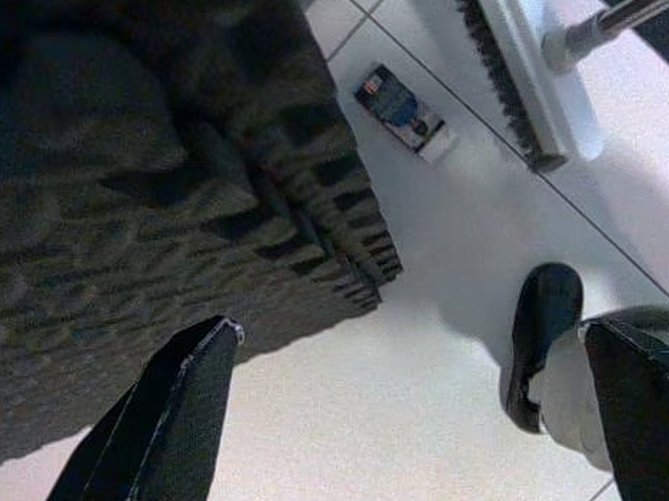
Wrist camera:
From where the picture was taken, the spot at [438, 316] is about 26 in away.
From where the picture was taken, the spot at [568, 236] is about 26 in away.
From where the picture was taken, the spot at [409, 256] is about 26 in away.
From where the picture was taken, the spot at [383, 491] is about 27 in away.
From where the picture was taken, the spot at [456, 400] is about 27 in away.
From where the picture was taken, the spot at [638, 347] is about 4 in away.
